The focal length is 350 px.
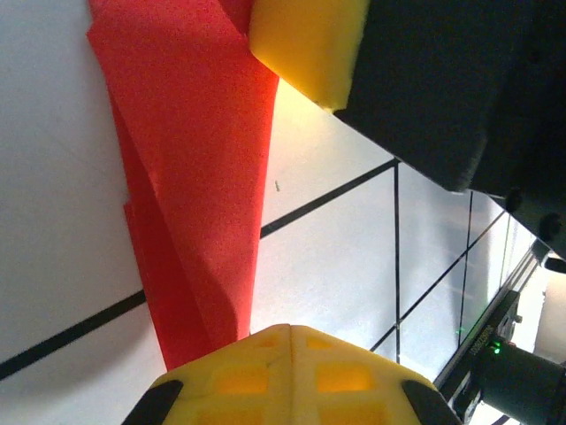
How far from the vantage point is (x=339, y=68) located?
7.7cm

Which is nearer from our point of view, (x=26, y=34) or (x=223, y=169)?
(x=26, y=34)

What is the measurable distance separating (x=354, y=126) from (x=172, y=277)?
63 millimetres

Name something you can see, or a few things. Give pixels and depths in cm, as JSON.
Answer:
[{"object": "long red strip", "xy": [195, 176], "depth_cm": 9.6}]

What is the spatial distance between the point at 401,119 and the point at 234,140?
0.047 meters

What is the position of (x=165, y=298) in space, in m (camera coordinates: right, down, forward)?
(-0.032, 0.023, 0.097)

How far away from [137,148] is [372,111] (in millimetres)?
56

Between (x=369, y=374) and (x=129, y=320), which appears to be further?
(x=129, y=320)

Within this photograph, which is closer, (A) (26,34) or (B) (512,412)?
(A) (26,34)

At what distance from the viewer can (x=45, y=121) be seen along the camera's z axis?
7.2cm

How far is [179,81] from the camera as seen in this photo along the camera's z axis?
0.087 meters

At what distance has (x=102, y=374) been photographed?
0.091 meters

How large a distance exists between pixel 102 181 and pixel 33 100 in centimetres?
2.1

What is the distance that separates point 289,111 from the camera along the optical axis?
0.116 m

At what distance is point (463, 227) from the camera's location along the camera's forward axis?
25.0cm

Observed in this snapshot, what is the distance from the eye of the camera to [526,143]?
8.0 cm

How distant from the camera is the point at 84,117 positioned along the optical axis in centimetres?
7.6

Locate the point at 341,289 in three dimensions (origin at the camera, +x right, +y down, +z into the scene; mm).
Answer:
(27, 34, 159)
